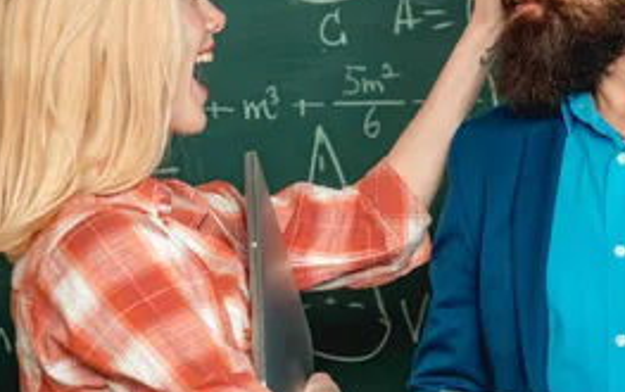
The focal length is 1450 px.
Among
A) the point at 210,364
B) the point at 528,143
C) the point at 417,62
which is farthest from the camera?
the point at 417,62

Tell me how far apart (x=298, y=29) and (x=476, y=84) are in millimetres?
1056

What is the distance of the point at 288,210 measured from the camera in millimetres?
1963

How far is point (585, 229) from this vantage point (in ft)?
5.39

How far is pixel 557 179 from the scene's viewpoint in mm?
1688

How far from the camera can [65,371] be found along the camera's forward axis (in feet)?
4.72

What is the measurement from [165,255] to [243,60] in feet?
5.35

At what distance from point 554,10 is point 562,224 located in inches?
10.7

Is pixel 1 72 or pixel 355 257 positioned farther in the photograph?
pixel 355 257

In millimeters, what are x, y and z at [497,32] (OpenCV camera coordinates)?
(247, -219, 1919)

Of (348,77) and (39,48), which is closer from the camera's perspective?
(39,48)

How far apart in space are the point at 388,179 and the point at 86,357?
2.30ft

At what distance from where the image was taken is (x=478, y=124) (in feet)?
6.00

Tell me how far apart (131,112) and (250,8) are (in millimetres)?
1524

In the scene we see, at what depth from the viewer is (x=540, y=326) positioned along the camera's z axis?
5.31ft

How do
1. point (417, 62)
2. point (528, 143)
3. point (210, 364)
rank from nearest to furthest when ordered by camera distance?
1. point (210, 364)
2. point (528, 143)
3. point (417, 62)

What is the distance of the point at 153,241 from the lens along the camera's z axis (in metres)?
1.42

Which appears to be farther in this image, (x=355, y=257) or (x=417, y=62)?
(x=417, y=62)

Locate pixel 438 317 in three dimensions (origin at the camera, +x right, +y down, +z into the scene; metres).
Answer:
(0.15, 0.15, 1.76)

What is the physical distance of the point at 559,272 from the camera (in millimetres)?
1633

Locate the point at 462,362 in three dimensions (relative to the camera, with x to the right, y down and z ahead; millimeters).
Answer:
(180, 200, 1744)

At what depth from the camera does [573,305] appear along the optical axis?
1616 mm

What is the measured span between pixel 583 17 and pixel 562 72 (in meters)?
0.07
